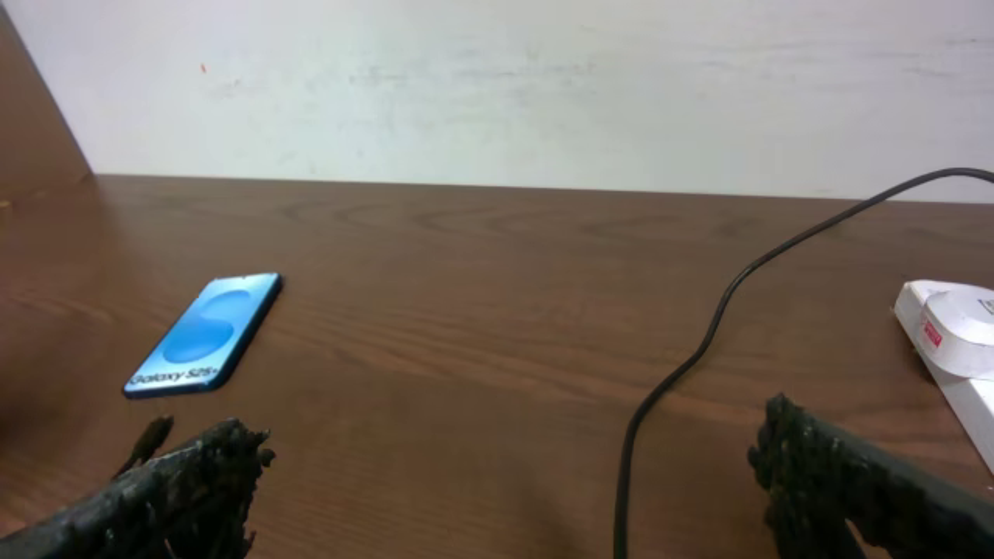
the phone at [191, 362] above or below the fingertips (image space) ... above
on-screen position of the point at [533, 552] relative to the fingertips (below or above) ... below
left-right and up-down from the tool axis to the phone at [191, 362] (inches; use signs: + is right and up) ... -9, -6
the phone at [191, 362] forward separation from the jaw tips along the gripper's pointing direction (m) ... 0.25
